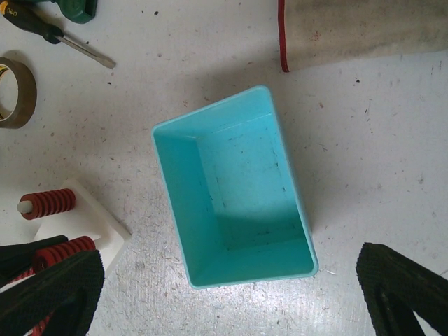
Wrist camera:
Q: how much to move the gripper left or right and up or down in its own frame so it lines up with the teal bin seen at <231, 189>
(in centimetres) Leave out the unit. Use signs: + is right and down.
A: [0.6, 7.6]
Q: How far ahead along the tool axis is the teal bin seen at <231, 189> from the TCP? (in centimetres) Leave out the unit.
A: 17.3
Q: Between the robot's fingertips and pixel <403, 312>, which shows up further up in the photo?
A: the robot's fingertips
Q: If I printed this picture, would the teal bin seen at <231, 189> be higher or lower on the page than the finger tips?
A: higher
